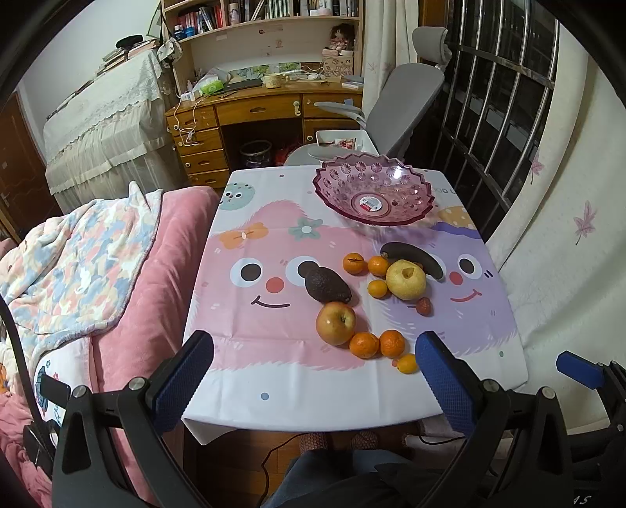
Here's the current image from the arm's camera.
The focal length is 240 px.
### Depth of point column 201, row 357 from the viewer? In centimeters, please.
9.5

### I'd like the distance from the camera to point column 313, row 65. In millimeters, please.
1254

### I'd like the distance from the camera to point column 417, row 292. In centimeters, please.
37.4

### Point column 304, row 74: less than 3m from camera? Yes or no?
yes

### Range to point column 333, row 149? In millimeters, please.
678

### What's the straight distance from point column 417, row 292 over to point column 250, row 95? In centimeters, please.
126.3

